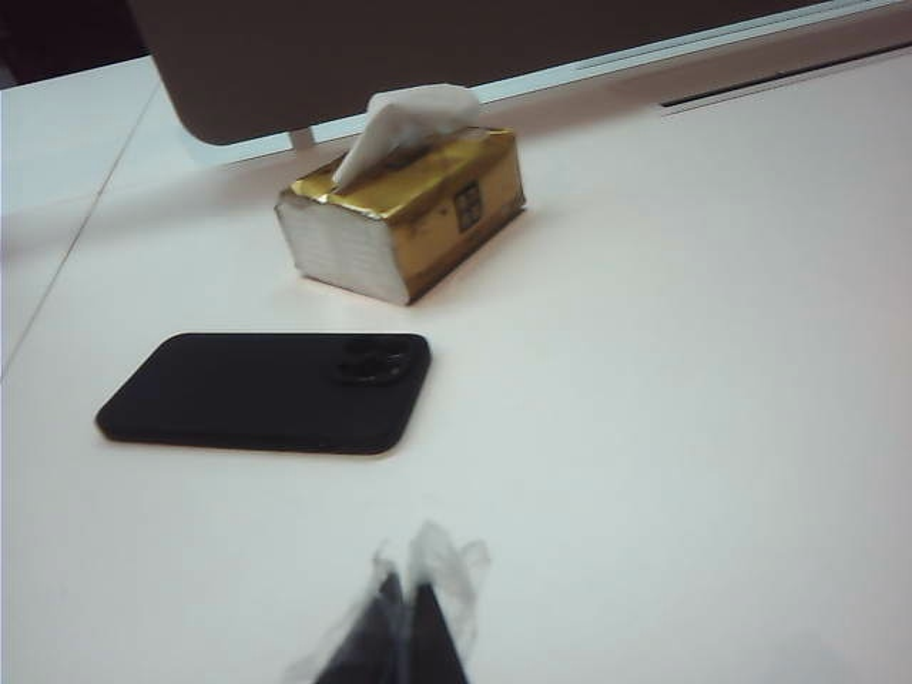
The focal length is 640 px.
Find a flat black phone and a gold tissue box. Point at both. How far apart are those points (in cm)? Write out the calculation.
Flat black phone: at (271, 392), depth: about 32.1 cm
Gold tissue box: at (406, 215), depth: about 36.3 cm
Difference in the image plane: about 11.5 cm
Depth difference = 36.3 - 32.1 = 4.2 cm
Distance = sqrt(difference in the image plane^2 + depth difference^2) = sqrt(11.5^2 + 4.2^2) = 12.2 cm
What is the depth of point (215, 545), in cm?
26.3
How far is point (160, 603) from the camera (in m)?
0.244
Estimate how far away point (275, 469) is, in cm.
29.2
